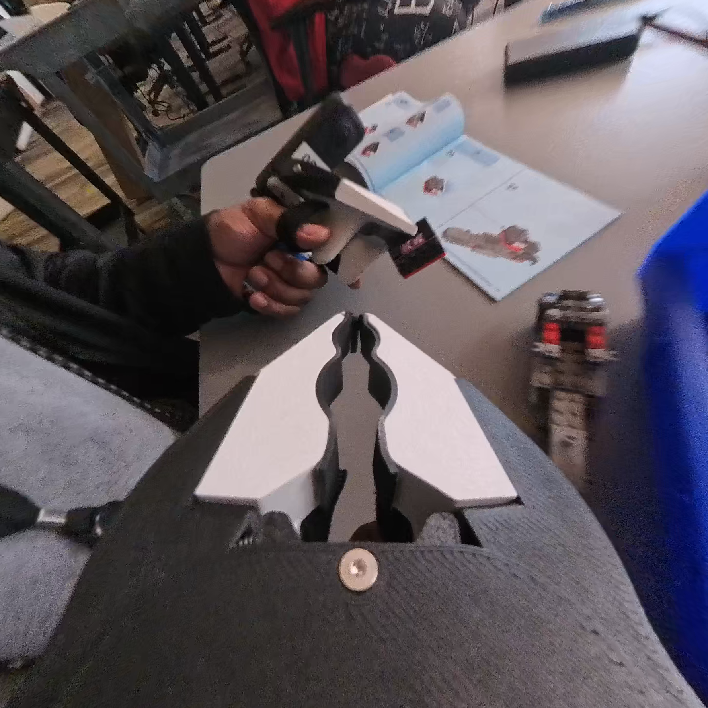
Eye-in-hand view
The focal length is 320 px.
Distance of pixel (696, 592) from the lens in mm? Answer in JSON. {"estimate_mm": 124}
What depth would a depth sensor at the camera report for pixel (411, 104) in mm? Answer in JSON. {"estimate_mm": 426}
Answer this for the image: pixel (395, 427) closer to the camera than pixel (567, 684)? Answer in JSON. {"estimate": false}
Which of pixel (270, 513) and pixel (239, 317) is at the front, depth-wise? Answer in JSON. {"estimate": "pixel (270, 513)"}
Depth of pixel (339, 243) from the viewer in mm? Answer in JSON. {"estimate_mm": 228}
